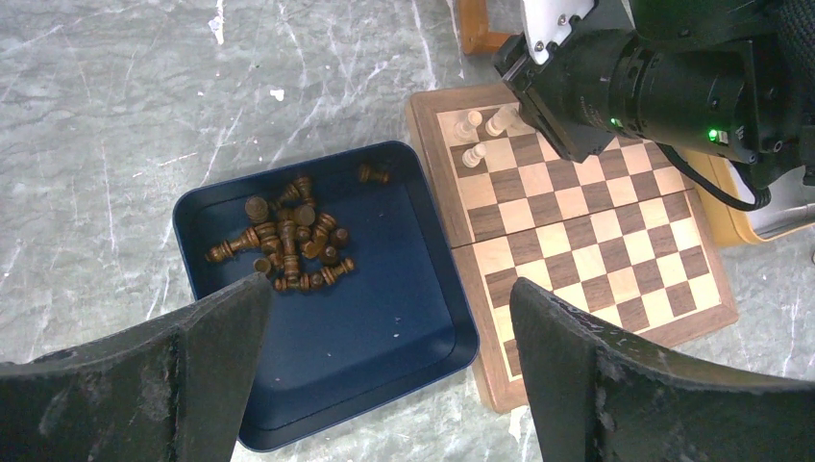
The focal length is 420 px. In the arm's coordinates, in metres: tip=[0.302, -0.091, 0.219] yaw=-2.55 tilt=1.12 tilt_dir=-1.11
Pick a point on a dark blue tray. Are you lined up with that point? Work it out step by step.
Dark blue tray: at (369, 337)
Going straight down, the gripper lands at: (336, 305)
Gap right in the picture ≈ 0.029 m
Gap up in the picture ≈ -0.027 m
Picture right, in the arm's axes = (cos(yaw), sin(yaw)) = (cos(-2.55), sin(-2.55)) = (-0.830, -0.558)
Picture up, in the arm's axes = (-sin(yaw), cos(yaw)) = (0.558, -0.830)
Move = gap right * picture right + gap up * picture up = 0.029 * (-0.830, -0.558) + (-0.027) * (0.558, -0.830) = (-0.039, 0.006) m
Target = tip + move = (0.302, -0.091) + (-0.039, 0.006) = (0.263, -0.085) m
Distance to move = sqrt((-0.039)^2 + 0.006^2) = 0.039 m
Lined up (within 0.02 m)? 0.039 >= 0.02, so no
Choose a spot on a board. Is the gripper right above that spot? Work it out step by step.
Board: at (589, 226)
Going straight down, the gripper lands at: (336, 305)
Gap right in the picture ≈ 0.234 m
Gap up in the picture ≈ 0.076 m
Picture right, in the arm's axes = (cos(yaw), sin(yaw)) = (cos(-2.55), sin(-2.55)) = (-0.830, -0.558)
Picture up, in the arm's axes = (-sin(yaw), cos(yaw)) = (0.558, -0.830)
Move = gap right * picture right + gap up * picture up = 0.234 * (-0.830, -0.558) + 0.076 * (0.558, -0.830) = (-0.152, -0.194) m
Target = tip + move = (0.302, -0.091) + (-0.152, -0.194) = (0.150, -0.285) m
Distance to move = sqrt((-0.152)^2 + (-0.194)^2) = 0.246 m
Lined up (within 0.02 m)? 0.246 >= 0.02, so no
